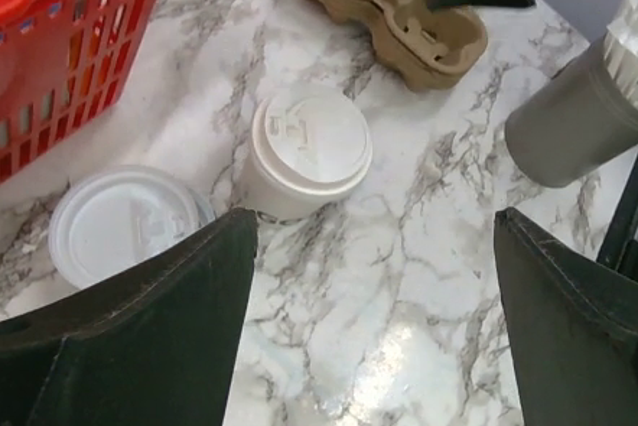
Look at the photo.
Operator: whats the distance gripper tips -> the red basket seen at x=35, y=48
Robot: The red basket seen at x=35, y=48 lies roughly 9.1 in from the fingertips.
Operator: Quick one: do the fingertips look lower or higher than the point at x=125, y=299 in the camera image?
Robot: In the camera image, the fingertips appear higher than the point at x=125, y=299.
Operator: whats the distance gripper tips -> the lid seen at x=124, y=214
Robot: The lid seen at x=124, y=214 lies roughly 12.0 in from the fingertips.
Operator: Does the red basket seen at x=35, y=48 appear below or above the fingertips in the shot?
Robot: The red basket seen at x=35, y=48 appears above the fingertips in the shot.
